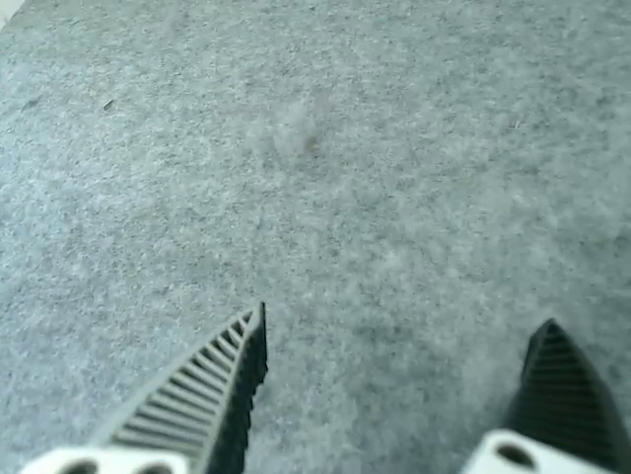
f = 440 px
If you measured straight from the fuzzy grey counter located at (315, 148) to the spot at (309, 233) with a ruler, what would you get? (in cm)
5 centimetres.

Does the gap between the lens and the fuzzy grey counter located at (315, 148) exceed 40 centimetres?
No.

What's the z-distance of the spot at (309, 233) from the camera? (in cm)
21 centimetres.

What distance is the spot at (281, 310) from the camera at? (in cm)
19 centimetres.

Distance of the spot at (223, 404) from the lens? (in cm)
9 centimetres.

